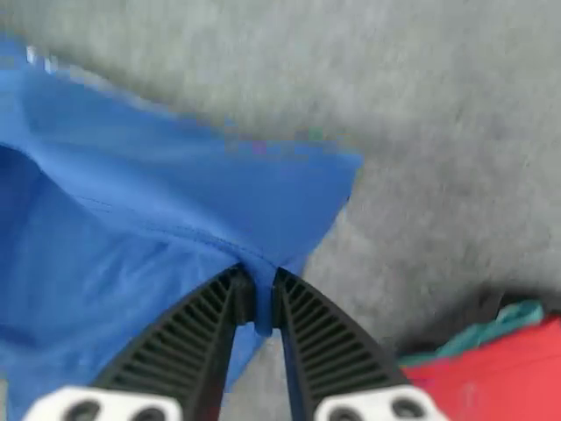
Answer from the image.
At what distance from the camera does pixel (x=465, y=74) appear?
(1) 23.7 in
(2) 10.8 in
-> (2) 10.8 in
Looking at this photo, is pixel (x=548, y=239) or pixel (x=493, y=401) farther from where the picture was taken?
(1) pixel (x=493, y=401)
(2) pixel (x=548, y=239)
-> (2) pixel (x=548, y=239)
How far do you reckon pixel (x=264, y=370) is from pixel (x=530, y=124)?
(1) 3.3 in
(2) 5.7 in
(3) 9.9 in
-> (3) 9.9 in
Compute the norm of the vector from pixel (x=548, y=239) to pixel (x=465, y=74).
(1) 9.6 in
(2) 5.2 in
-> (2) 5.2 in
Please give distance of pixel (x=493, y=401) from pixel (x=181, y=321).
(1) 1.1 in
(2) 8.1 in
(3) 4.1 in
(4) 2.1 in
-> (2) 8.1 in
